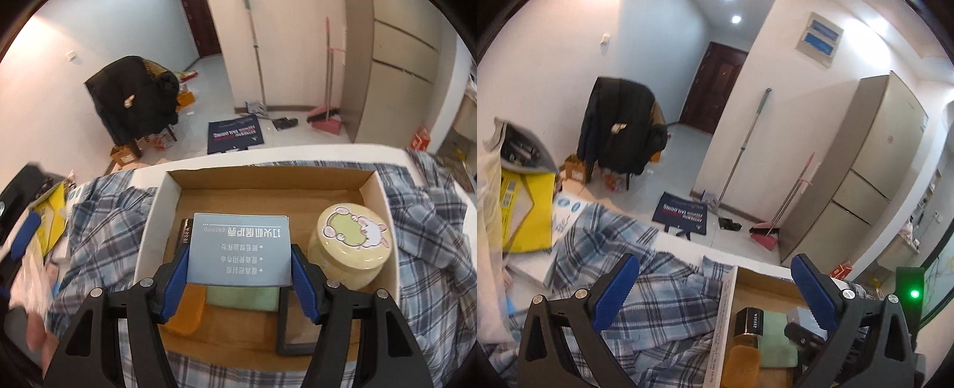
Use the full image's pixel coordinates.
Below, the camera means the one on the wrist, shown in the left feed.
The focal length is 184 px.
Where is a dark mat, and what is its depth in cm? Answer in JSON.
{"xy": [235, 133], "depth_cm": 139.7}
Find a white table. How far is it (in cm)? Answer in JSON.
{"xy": [269, 153], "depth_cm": 25.6}
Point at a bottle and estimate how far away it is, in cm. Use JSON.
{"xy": [184, 236], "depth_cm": 17.1}
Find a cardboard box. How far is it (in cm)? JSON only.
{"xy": [154, 227], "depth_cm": 17.7}
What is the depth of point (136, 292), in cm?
6.6
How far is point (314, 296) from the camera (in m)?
0.068
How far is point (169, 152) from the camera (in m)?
1.463
